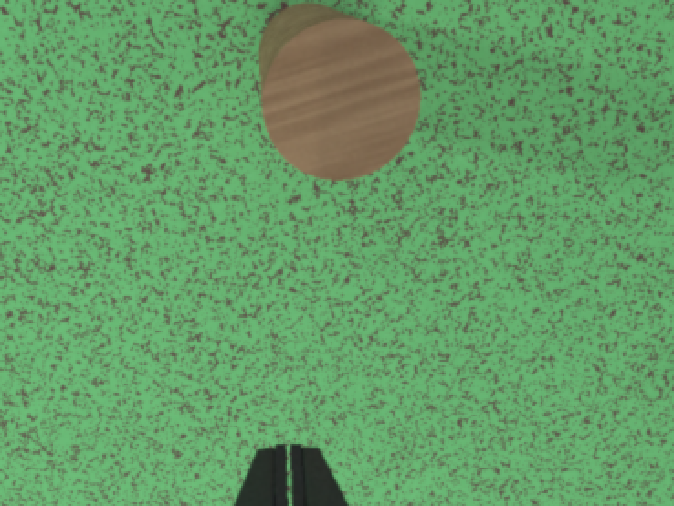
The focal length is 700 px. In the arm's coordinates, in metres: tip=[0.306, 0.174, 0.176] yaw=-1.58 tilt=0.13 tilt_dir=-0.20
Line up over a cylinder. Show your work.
Cylinder: pixel (335, 92)
Going straight down, the gripper lands at: (271, 234)
Error right in the picture ≈ 0.011 m
Error up in the picture ≈ 0.059 m
Picture right, in the arm's axes = (cos(yaw), sin(yaw)) = (cos(-1.58), sin(-1.58)) = (-0.009, -1.000)
Picture up, in the arm's axes = (-sin(yaw), cos(yaw)) = (1.000, -0.009)
Move = error right × picture right + error up × picture up = 0.011 × (-0.009, -1.000) + 0.059 × (1.000, -0.009) = (0.059, -0.012) m
Target = tip + move = (0.306, 0.174) + (0.059, -0.012) = (0.365, 0.162) m
Distance to move = √(0.059² + (-0.012)²) = 0.060 m
Lined up before the move (within 0.02 m)? 0.060 ≥ 0.02, so no
